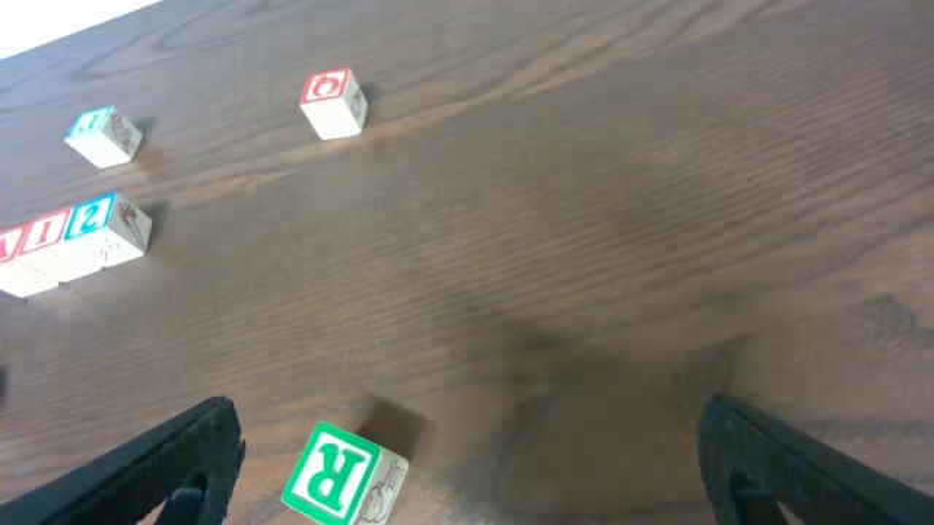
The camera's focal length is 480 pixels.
Euclidean distance, fingertips → the cube located at [332, 102]? In centimeters, please.
24.6
